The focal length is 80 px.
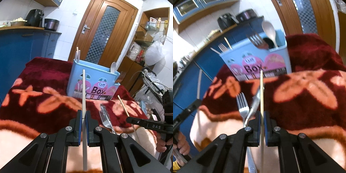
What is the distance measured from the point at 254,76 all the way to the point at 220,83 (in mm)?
215

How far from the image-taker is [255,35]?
0.440 ft

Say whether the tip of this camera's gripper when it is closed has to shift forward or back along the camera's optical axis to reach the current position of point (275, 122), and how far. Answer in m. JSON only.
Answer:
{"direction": "back", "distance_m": 0.037}

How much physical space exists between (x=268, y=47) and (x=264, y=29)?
0.068m

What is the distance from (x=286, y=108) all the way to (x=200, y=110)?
1.153ft

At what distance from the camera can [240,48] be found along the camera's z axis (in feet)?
0.593

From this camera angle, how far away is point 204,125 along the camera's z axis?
0.215 metres

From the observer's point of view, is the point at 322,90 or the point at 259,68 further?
the point at 259,68

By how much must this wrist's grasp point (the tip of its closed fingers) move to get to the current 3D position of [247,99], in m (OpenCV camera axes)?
(-0.035, -0.012, 0.076)

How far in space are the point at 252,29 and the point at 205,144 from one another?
125.4 cm

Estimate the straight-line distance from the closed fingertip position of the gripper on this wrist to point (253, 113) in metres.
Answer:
0.047

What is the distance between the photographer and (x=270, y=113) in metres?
0.153

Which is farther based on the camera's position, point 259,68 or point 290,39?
point 290,39

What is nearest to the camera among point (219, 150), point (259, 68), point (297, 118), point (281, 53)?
point (219, 150)

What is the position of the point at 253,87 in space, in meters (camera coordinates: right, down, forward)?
(-0.016, 0.003, 0.222)

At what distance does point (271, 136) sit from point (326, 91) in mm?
141

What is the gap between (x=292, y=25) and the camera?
37.38 inches

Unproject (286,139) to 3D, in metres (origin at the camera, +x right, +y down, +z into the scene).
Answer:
(0.024, 0.047, 0.059)

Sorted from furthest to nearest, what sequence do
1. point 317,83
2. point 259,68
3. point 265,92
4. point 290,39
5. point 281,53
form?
point 290,39
point 259,68
point 265,92
point 281,53
point 317,83

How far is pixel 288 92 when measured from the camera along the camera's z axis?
166 mm

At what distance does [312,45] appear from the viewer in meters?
0.235

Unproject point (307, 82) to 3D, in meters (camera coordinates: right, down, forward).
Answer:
(0.106, -0.010, 0.159)

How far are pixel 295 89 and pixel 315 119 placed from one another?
3.04 inches

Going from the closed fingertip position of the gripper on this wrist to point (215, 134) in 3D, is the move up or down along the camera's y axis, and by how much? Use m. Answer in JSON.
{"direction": "down", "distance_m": 0.084}

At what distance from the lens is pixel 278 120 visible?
0.137m

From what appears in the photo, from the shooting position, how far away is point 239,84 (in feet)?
0.845

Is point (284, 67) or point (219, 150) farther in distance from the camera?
point (284, 67)
